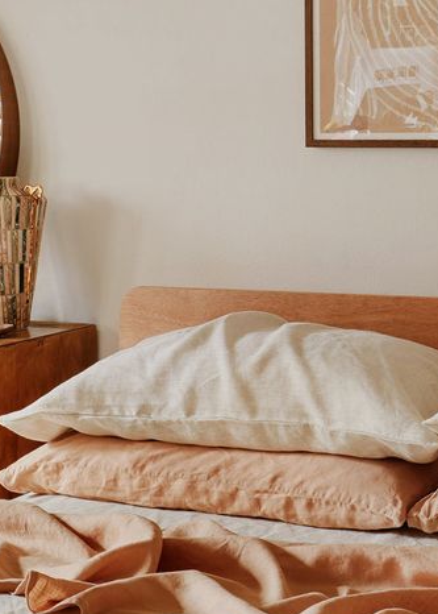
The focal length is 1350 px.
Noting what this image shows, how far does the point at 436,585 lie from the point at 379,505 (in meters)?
0.30

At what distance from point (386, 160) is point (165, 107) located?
0.51m

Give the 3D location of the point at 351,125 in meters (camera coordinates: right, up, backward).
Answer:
(0.27, 0.37, -2.76)

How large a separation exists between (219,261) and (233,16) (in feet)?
1.70

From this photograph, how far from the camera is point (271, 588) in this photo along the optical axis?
176 centimetres

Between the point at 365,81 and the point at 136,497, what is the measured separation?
1.03 m

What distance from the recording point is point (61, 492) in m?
2.27

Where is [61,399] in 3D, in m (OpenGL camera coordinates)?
(-0.27, -0.16, -2.32)

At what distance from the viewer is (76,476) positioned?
2.26 metres

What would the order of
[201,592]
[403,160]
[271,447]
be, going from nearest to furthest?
[201,592] → [271,447] → [403,160]

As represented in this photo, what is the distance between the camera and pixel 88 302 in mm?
3050

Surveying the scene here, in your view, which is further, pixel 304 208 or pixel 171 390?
pixel 304 208

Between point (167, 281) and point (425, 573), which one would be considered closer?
point (425, 573)

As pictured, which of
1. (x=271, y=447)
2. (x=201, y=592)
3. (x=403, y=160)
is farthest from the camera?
(x=403, y=160)

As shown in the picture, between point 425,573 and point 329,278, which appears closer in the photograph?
point 425,573

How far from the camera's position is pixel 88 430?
91.6 inches

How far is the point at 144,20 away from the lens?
294cm

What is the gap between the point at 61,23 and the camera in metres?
3.01

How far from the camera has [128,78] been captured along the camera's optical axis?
2965mm

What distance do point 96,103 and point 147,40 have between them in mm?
183

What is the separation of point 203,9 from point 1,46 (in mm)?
494

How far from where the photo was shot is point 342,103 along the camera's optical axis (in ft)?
9.06

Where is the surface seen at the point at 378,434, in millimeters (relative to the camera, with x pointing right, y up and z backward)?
(251, -200, -2116)
